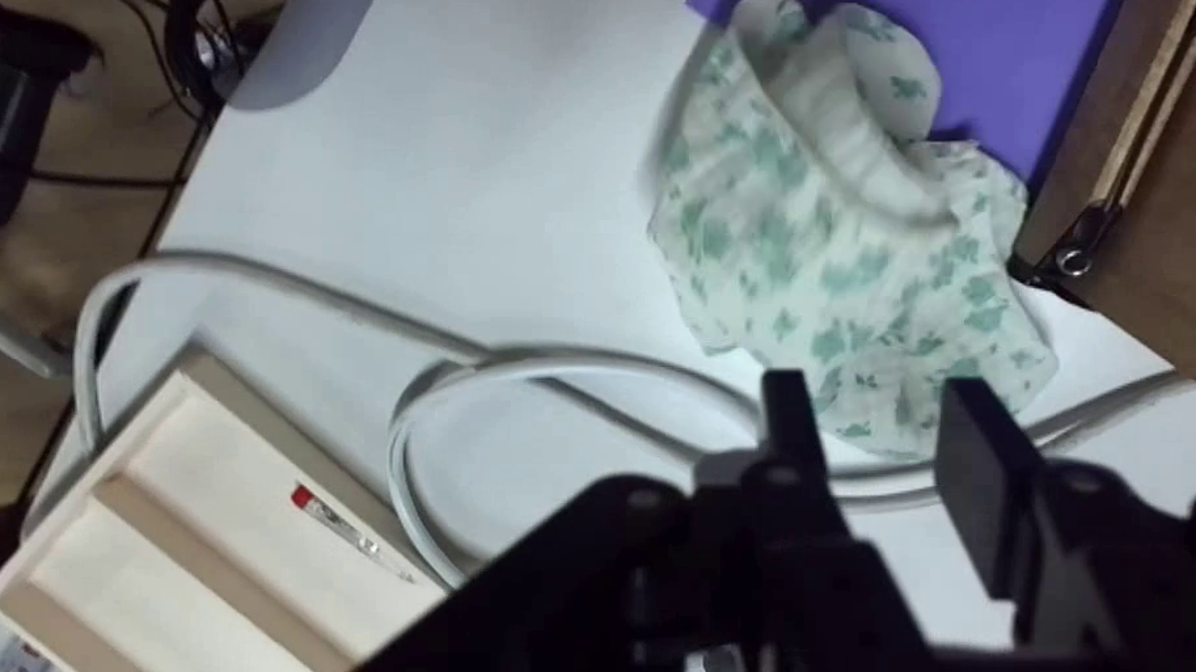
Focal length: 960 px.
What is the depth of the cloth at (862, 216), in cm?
41.1
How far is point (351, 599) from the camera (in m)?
0.496
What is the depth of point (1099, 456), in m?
0.437
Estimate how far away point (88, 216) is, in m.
1.421
